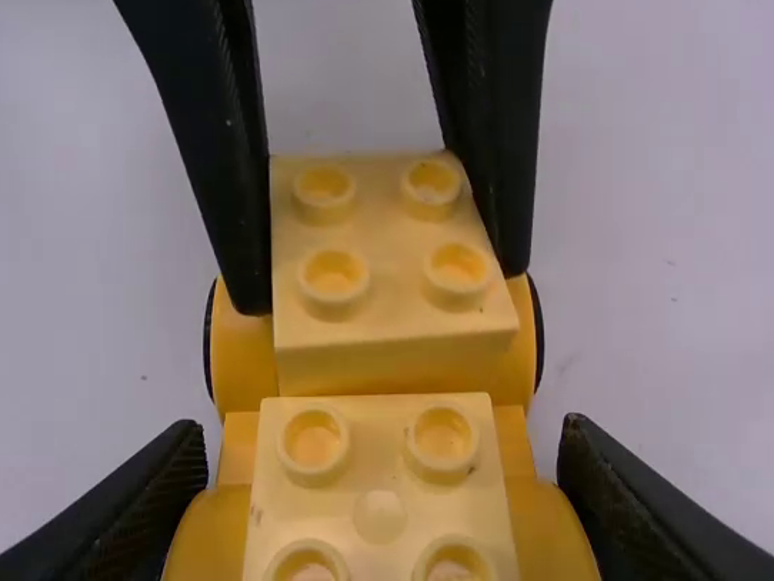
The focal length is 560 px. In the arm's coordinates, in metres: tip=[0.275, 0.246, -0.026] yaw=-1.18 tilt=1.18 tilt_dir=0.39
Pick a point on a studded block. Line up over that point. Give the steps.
Studded block: pixel (383, 311)
Where the gripper would land: (379, 450)
Gap right in the image ≈ 0.000 m
Gap up in the image ≈ 0.009 m
Image right, in the arm's axes = (cos(yaw), sin(yaw)) = (cos(-1.18), sin(-1.18)) = (0.381, -0.925)
Image up, in the arm's axes = (-sin(yaw), cos(yaw)) = (0.925, 0.381)
Move = gap right * image right + gap up * image up = 0.000 * (0.381, -0.925) + 0.009 * (0.925, 0.381) = (0.008, 0.003) m
Goal = tip + move = (0.275, 0.246) + (0.008, 0.003) = (0.283, 0.249) m
Distance to move = sqrt(0.008^2 + 0.003^2) = 0.009 m
Lined up before moving (within 0.02 m)? 0.009 < 0.02, so yes
